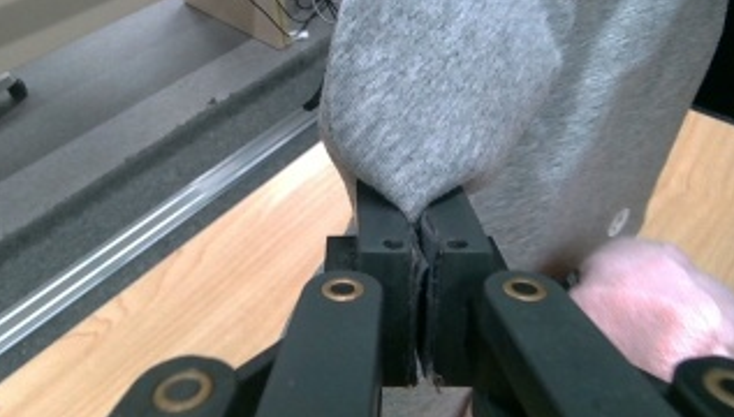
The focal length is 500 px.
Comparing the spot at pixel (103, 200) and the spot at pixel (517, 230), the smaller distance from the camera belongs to the spot at pixel (517, 230).
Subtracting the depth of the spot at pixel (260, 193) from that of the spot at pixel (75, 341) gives -84 millimetres.
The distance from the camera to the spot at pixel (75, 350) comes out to 353 millimetres.
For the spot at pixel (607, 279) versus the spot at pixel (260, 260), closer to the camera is the spot at pixel (607, 279).
